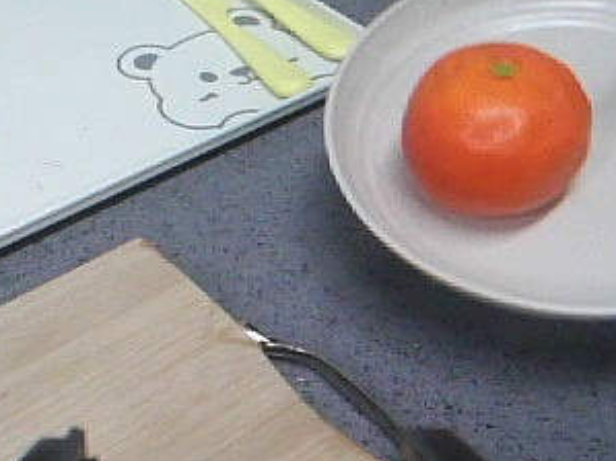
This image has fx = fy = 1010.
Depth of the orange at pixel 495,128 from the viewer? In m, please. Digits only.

0.403

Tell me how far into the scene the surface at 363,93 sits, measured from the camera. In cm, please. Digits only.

45.3

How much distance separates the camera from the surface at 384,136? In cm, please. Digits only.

45.3

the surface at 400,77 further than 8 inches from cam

Yes.

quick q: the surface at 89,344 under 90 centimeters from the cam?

Yes.

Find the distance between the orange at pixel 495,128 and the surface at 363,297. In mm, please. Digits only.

90

